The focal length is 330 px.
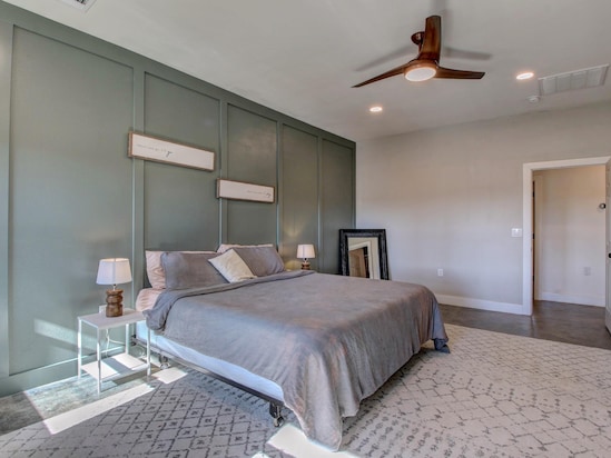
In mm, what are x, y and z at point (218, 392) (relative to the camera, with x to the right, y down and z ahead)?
(-633, 1193, 2387)

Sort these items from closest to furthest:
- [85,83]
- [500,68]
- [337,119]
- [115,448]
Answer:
[115,448] → [85,83] → [500,68] → [337,119]

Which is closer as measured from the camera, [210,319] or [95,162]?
[210,319]

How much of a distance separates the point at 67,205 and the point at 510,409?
3.56 m

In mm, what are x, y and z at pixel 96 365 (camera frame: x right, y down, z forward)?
(-1715, 1116, 2653)

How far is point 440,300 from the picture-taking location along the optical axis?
5.39m

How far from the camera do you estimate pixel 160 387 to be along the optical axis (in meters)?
2.45

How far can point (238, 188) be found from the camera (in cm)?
403

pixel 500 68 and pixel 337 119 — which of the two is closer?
pixel 500 68

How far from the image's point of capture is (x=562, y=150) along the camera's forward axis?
4.52 meters

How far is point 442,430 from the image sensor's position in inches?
77.5

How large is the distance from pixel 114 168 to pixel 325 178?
3.42 meters

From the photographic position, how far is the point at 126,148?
2983 millimetres

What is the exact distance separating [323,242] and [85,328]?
3.62 metres

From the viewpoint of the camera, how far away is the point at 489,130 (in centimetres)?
500

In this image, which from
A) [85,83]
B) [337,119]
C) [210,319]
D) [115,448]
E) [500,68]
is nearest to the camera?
[115,448]

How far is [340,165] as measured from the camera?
5.96 metres

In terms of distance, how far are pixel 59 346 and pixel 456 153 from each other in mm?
5501

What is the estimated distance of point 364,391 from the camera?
6.52ft

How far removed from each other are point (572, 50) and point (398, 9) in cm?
178

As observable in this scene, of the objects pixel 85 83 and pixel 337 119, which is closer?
pixel 85 83

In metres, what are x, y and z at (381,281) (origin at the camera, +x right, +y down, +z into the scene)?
(0.76, 0.53, 3.38)

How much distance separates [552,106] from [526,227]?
1.60 m
